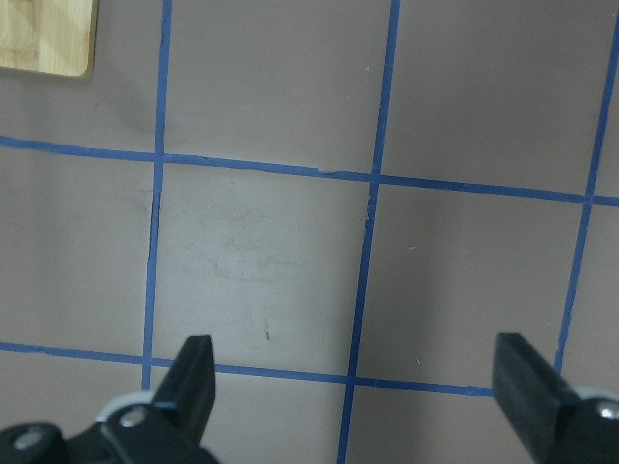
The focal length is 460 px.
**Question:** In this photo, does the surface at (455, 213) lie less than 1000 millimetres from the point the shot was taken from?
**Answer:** Yes.

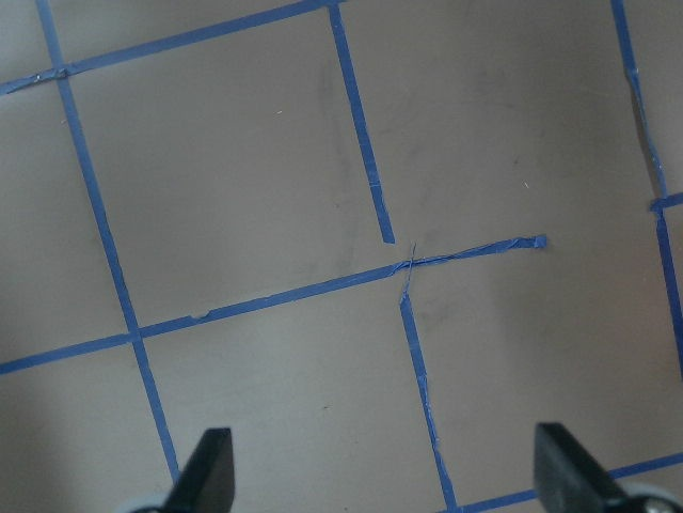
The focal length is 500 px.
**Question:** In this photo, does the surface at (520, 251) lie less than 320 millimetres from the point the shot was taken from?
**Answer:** No.

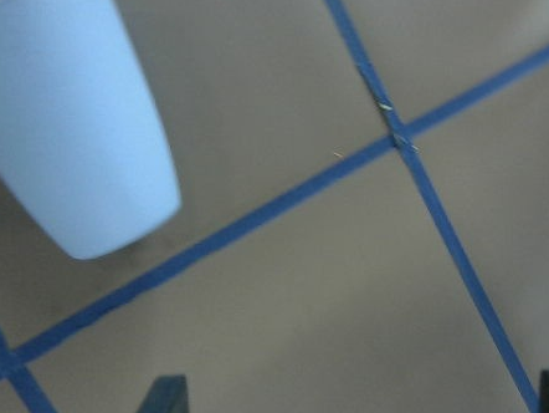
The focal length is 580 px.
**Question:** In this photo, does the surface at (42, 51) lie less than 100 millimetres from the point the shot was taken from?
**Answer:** No.

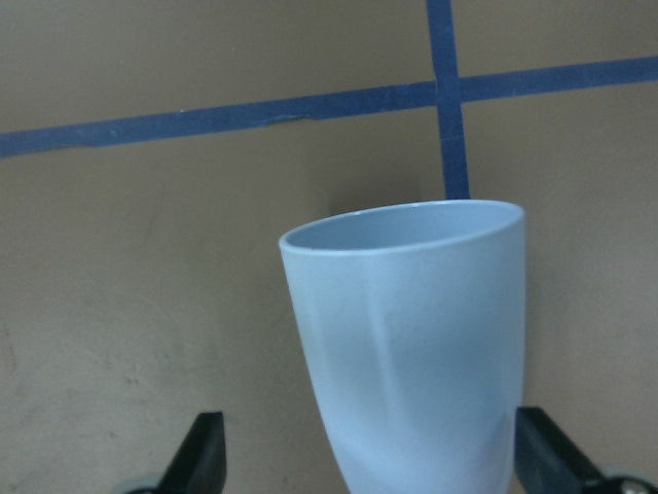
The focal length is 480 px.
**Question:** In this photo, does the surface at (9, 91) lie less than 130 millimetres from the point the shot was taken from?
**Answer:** No.

